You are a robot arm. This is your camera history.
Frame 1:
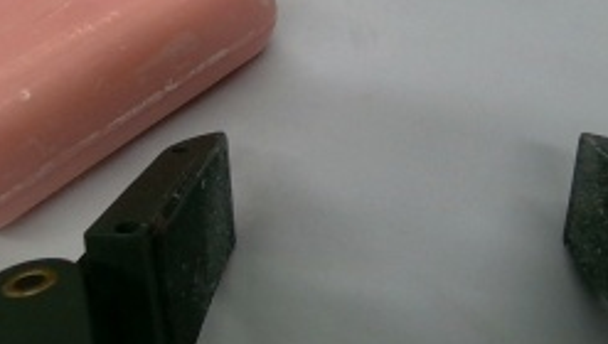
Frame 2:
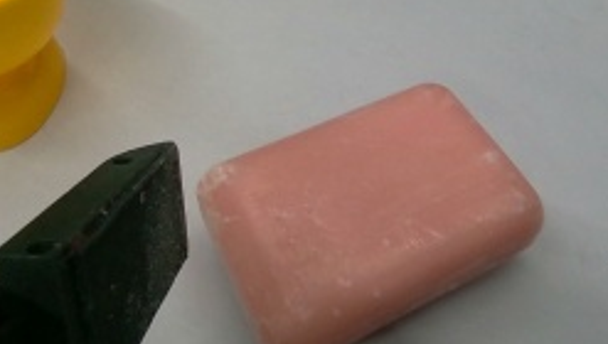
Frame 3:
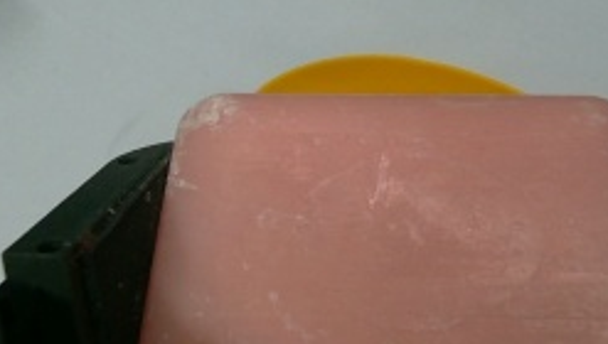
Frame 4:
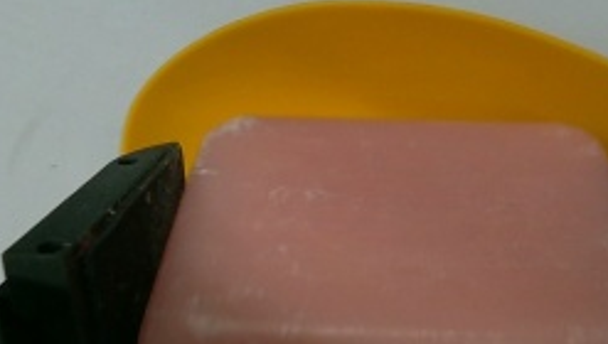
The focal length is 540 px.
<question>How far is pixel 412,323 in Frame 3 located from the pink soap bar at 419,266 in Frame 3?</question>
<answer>approximately 8 millimeters</answer>
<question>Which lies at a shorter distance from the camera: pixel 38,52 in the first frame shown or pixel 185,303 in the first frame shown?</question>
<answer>pixel 185,303 in the first frame shown</answer>
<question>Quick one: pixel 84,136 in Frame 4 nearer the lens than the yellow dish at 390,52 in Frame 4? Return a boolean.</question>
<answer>false</answer>
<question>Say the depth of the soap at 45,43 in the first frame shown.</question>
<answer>approximately 94 millimeters</answer>
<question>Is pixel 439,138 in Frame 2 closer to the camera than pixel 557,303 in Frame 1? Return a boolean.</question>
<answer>false</answer>
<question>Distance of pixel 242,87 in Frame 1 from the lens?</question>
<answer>approximately 123 millimeters</answer>
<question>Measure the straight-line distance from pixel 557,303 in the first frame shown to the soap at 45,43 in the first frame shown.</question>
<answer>approximately 103 millimeters</answer>
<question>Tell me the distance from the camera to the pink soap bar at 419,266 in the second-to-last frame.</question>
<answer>approximately 71 millimeters</answer>
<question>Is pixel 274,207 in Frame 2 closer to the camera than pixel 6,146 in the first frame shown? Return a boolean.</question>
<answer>false</answer>
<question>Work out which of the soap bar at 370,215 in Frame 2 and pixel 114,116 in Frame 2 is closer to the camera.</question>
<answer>the soap bar at 370,215 in Frame 2</answer>
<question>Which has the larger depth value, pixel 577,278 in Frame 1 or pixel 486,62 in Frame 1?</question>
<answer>pixel 486,62 in Frame 1</answer>
